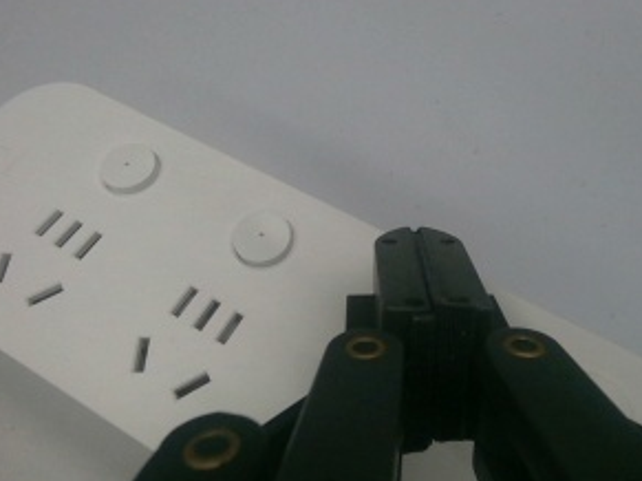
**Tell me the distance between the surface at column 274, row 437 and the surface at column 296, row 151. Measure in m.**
Approx. 0.120 m.

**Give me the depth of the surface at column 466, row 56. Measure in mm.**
Approx. 187 mm.

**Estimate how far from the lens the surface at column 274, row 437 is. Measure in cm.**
Approx. 6.3 cm.

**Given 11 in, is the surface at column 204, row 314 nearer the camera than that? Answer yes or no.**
Yes.

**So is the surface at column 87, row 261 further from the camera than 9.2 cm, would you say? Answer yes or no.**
Yes.

